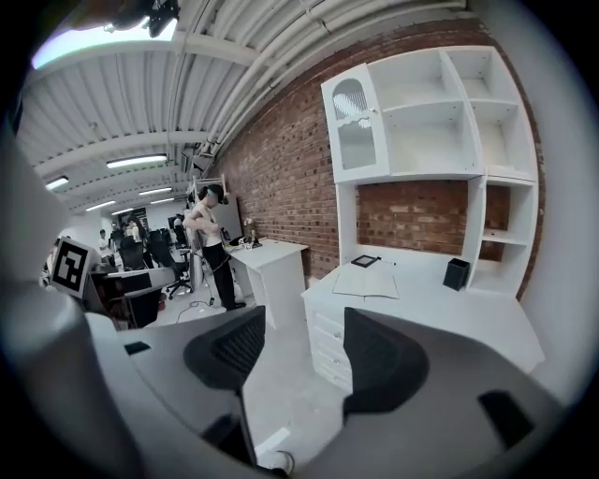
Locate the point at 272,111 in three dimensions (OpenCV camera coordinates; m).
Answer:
(-0.351, -1.560, 1.349)

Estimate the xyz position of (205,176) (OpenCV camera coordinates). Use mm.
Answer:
(-2865, -1901, 3522)

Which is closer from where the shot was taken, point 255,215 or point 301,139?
point 301,139

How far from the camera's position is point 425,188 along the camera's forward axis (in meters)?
0.674

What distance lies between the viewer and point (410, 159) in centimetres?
63.7

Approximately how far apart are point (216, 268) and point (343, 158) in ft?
5.166

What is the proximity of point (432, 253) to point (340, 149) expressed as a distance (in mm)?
819

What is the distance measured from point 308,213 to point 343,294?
3.076 feet

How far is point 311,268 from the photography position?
1554 millimetres

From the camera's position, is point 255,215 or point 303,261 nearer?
point 303,261

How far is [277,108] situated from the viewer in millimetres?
1288

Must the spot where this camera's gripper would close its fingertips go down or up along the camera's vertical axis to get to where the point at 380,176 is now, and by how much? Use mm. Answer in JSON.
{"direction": "up", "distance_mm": 355}

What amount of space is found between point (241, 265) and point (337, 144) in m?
1.706

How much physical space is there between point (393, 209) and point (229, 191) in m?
2.874

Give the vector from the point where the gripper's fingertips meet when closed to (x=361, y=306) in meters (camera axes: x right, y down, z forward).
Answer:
(0.248, 0.213, 0.406)

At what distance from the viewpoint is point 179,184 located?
3.526 metres

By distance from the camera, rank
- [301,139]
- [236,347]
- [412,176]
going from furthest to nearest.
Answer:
[301,139]
[412,176]
[236,347]

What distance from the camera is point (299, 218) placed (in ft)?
4.892

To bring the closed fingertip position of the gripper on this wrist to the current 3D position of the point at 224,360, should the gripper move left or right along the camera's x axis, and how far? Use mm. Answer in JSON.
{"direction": "left", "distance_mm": 31}

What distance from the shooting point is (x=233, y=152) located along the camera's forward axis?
222.3 cm

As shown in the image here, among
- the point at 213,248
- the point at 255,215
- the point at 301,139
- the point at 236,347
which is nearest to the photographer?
the point at 236,347

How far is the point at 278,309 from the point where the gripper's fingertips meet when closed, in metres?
1.348

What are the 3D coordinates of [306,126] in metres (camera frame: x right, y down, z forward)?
(0.045, -1.067, 1.119)

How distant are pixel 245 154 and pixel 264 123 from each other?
626 millimetres

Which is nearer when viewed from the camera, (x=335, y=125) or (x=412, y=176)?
(x=412, y=176)

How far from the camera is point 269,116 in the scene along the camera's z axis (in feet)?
4.609

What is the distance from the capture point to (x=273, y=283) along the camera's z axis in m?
1.214
